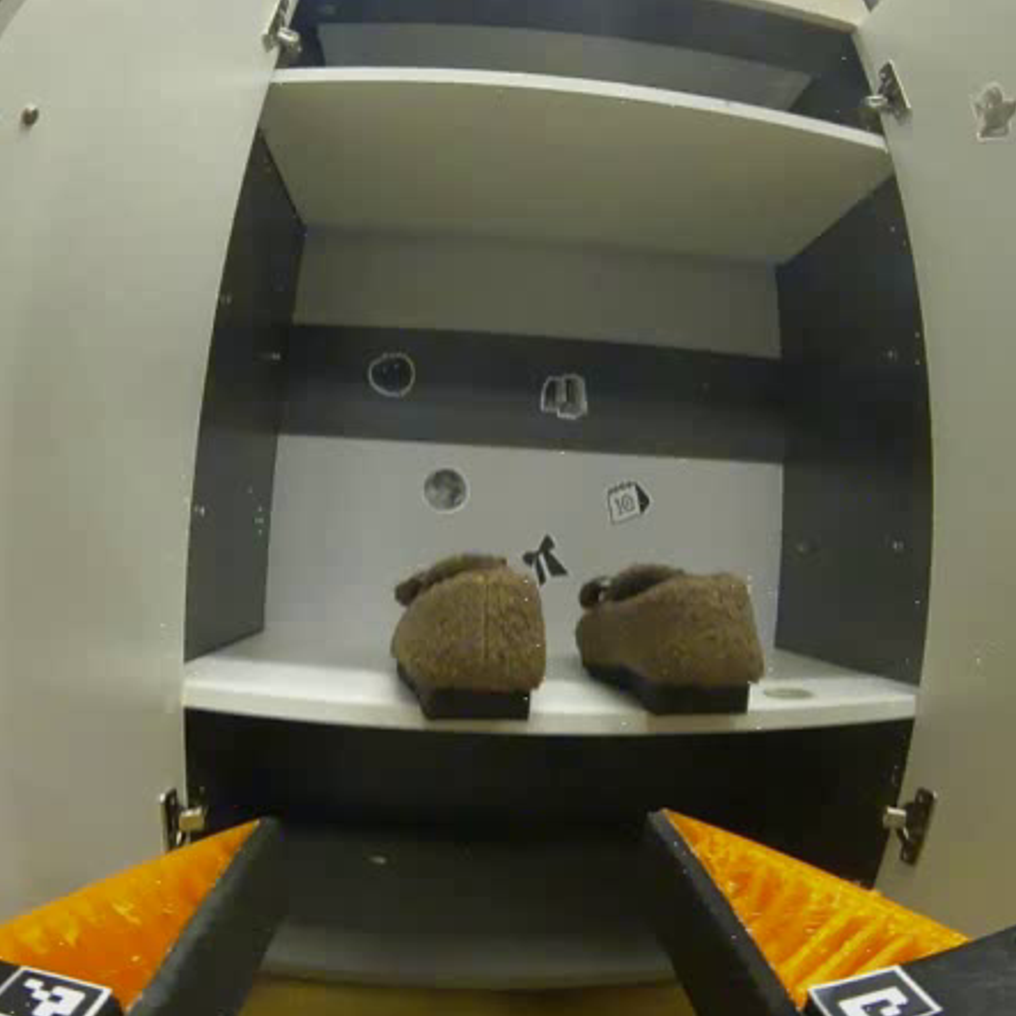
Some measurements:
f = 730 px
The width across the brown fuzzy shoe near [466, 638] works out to 8.2 cm.
